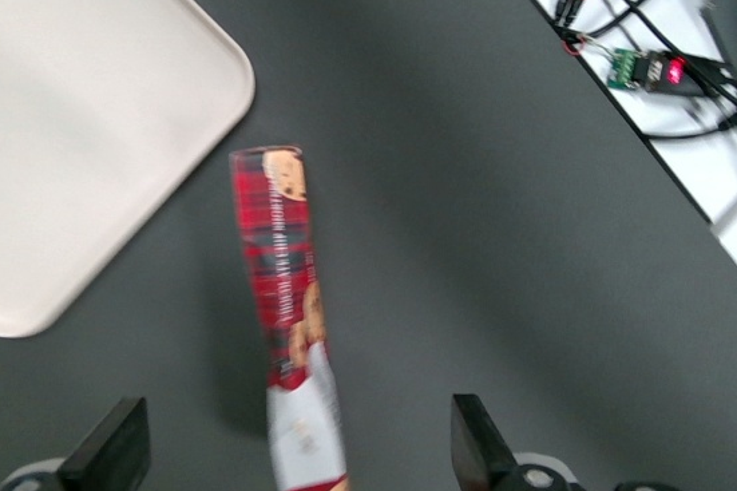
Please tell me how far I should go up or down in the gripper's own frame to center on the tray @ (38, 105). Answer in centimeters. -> The gripper should go 10.7 cm up.
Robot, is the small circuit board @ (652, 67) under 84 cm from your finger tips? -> Yep
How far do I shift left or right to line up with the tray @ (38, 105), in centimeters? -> 19.5 cm to the left.
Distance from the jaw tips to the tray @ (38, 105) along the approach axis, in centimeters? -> Close to 22.2 cm.
